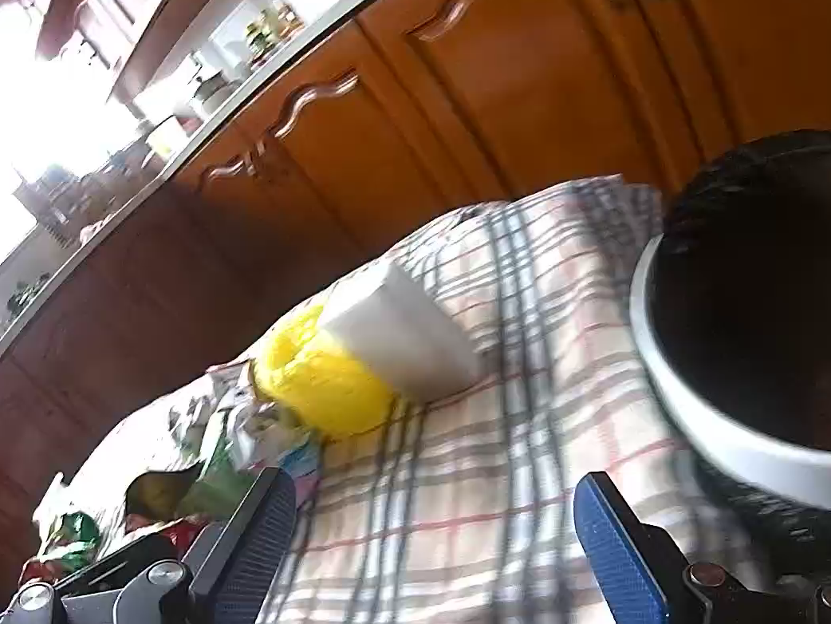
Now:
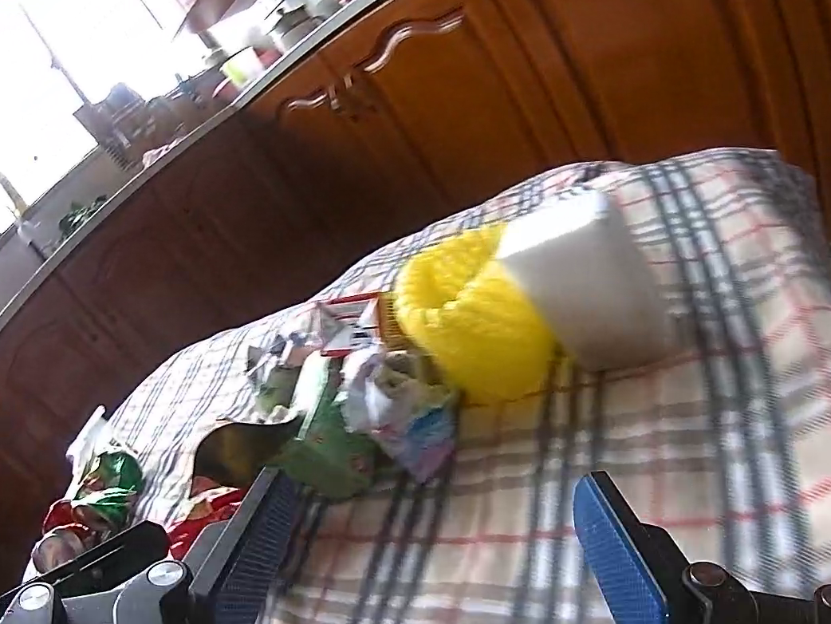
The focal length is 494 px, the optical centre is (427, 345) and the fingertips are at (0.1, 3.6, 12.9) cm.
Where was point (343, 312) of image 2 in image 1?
[227, 376]
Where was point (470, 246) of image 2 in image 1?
[316, 314]
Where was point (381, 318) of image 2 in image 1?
[252, 379]
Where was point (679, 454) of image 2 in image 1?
[476, 464]
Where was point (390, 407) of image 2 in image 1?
[257, 448]
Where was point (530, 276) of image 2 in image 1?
[344, 337]
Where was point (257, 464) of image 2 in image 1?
[175, 502]
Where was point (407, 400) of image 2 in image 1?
[272, 442]
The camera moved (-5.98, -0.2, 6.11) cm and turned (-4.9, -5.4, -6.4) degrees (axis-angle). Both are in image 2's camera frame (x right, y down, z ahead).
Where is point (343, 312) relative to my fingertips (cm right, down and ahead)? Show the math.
Match in image 1: (227, 376)
Lens distortion: too large to triangulate
Estimated depth ≈ 26.3 cm
Right of the camera = (x - centre x) * depth / focal length = (343 - 427) * 26.3 / 494 = -4.5 cm
Down from the camera = (y - centre y) * depth / focal length = (312 - 345) * 26.3 / 494 = -1.8 cm
From the fingertips = (right, down, depth) - fingertips = (-4.5, -1.8, 26.3) - (0.1, 3.6, 12.9) = (-4.6, -5.4, 13.4) cm
Between the fingers? no
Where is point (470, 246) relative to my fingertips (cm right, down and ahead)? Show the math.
Match in image 1: (316, 314)
Lens distortion: small
Without the rotation = (316, 314) rotated by (4.9, 5.4, 6.4) degrees = (370, 263)
Parallax in x = 370 - 470 = -100 px
Pixels from centre = 370 - 427 = -57 px
Depth = (focal length * move right - pixels from centre * move ahead) / parallax = (494 * (-5.98) - (-57) * 6.11) / (-100) = (-2954.12 - (-348.27)) / (-100) = -2605.85 / (-100) = 26.1 cm
Right of the camera = (x - centre x) * depth / focal length = (470 - 427) * 26.1 / 494 = 2.3 cm
Down from the camera = (y - centre y) * depth / focal length = (246 - 345) * 26.1 / 494 = -5.2 cm
From the fingertips = (right, down, depth) - fingertips = (2.3, -5.2, 26.1) - (0.1, 3.6, 12.9) = (2.2, -8.8, 13.2) cm
Between the fingers? no
